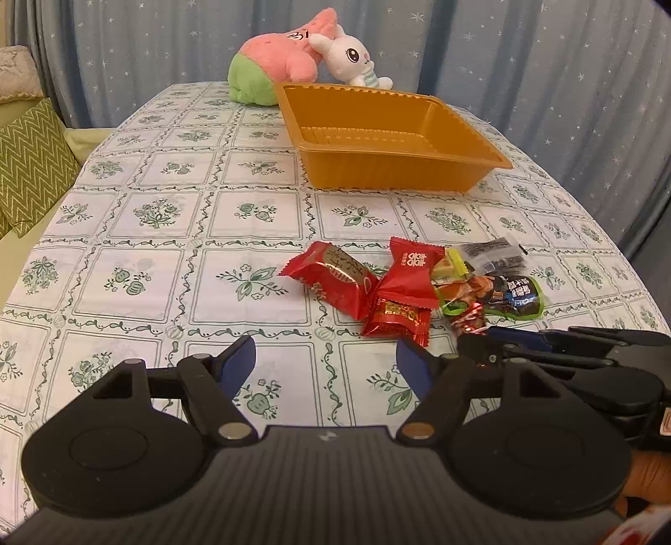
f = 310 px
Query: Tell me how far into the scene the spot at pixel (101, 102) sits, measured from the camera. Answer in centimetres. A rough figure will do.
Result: The depth is 85 centimetres.
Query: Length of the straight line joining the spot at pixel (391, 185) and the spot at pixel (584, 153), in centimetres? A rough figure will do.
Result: It comes to 106 centimetres.
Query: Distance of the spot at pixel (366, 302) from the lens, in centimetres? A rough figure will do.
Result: That's 21 centimetres.
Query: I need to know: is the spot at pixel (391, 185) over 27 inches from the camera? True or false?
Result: False.
